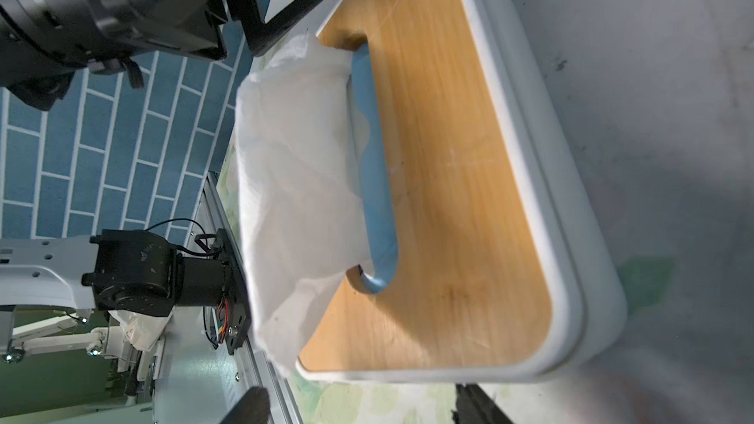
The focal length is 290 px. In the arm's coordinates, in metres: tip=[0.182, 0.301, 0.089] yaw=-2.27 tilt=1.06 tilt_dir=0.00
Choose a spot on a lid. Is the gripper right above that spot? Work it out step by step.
Lid: pixel (452, 186)
Going straight down, the gripper lands at: (380, 390)
Offset right in the picture ~ 0.034 m
Offset up in the picture ~ 0.060 m
Picture right, in the arm's axes = (cos(yaw), sin(yaw)) = (cos(-2.27), sin(-2.27)) = (-0.644, -0.765)
Picture up, in the arm's axes = (-sin(yaw), cos(yaw)) = (0.765, -0.644)
Move = offset right * picture right + offset up * picture up = 0.034 * (-0.644, -0.765) + 0.060 * (0.765, -0.644) = (0.024, -0.065) m
Goal = tip + move = (0.182, 0.301) + (0.024, -0.065) = (0.206, 0.236) m
Length of the move = sqrt(0.024**2 + (-0.065)**2) = 0.069 m
Lined up (within 0.02 m)? 0.069 >= 0.02, so no
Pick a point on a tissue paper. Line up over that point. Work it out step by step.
Tissue paper: pixel (295, 186)
Going straight down, the gripper lands at: (380, 390)
Offset right in the picture ~ -0.009 m
Offset up in the picture ~ 0.065 m
Picture right, in the arm's axes = (cos(yaw), sin(yaw)) = (cos(-2.27), sin(-2.27)) = (-0.644, -0.765)
Picture up, in the arm's axes = (-sin(yaw), cos(yaw)) = (0.765, -0.644)
Move = offset right * picture right + offset up * picture up = -0.009 * (-0.644, -0.765) + 0.065 * (0.765, -0.644) = (0.056, -0.035) m
Goal = tip + move = (0.182, 0.301) + (0.056, -0.035) = (0.238, 0.266) m
Length of the move = sqrt(0.056**2 + (-0.035)**2) = 0.066 m
Lined up before moving (within 0.02 m)? 0.066 >= 0.02, so no
